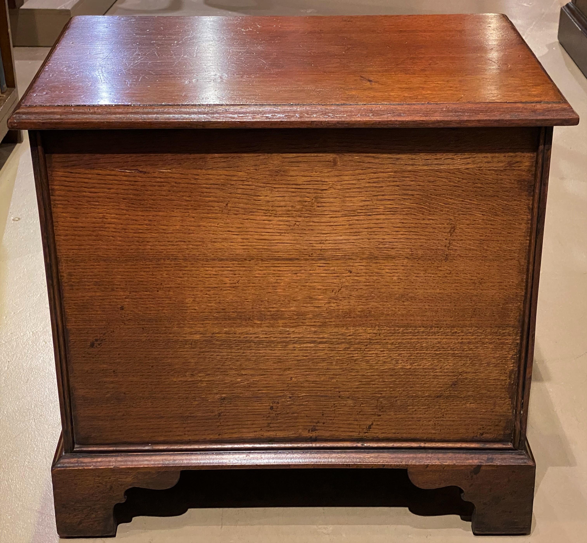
How long is the polished wood top @ x=293, y=75 in reality? Use feet.
2.0
Grasp planning: width of the dark wooden object @ x=294, y=249? Use feet.
2.0
distance camera the base molding @ x=424, y=468
Use feet.
5.2
